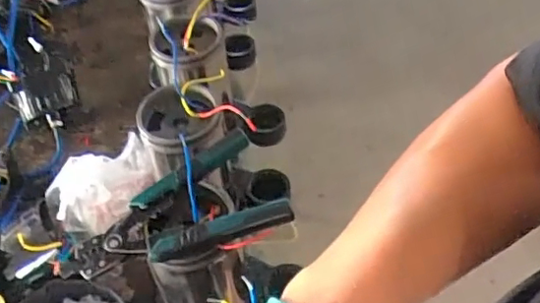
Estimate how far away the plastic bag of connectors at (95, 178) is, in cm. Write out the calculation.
Edges: (54, 221), (146, 146)
True span across the line of sight: about 14.5 cm
Apparent span = sqrt((146 - 54)^2 + (221 - 146)^2) = 119 px
Focal length: about 560 px
Distance from the camera = focal length * true span / apparent span = 560 * 14.5 / 119 = 68.2 cm
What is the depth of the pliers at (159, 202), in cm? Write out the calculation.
Edges: (76, 274), (282, 194)
True span across the line of sight: about 19.6 cm
Apparent span = sqrt((282 - 76)^2 + (274 - 194)^2) = 221 px
Distance from the camera = focal length * true span / apparent span = 560 * 19.6 / 221 = 49.7 cm
